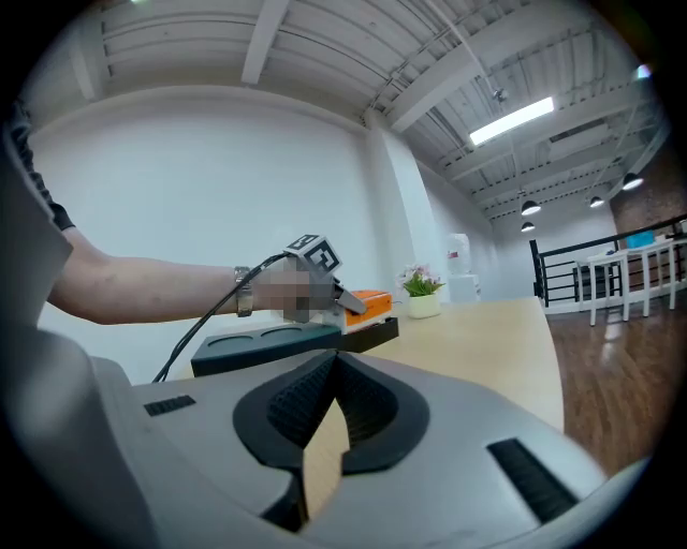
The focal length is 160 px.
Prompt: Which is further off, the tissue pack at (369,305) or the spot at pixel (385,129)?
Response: The spot at pixel (385,129).

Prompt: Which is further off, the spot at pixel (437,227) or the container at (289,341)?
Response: The spot at pixel (437,227).

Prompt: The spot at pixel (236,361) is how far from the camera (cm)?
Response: ~17.1 centimetres.

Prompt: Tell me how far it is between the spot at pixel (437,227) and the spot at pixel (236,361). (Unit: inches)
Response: ~94.9 inches.

